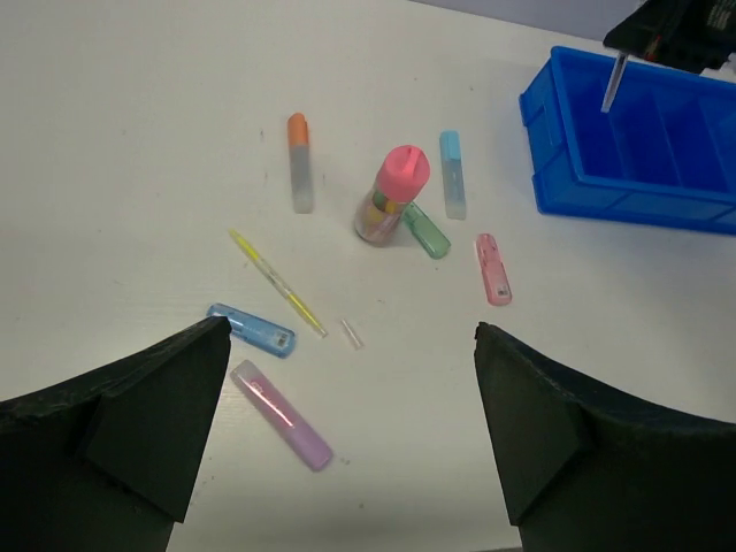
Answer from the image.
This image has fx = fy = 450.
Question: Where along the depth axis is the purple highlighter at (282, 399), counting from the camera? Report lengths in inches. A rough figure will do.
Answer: 16 inches.

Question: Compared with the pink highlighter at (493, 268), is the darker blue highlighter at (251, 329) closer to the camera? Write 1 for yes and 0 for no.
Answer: 1

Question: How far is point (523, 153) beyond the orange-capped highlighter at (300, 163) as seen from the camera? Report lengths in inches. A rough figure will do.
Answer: 4 inches.

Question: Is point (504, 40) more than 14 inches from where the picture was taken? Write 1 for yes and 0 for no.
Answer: 1

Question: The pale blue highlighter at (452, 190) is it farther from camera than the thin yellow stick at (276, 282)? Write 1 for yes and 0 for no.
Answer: 1

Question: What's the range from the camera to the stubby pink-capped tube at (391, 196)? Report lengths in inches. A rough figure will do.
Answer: 16 inches.

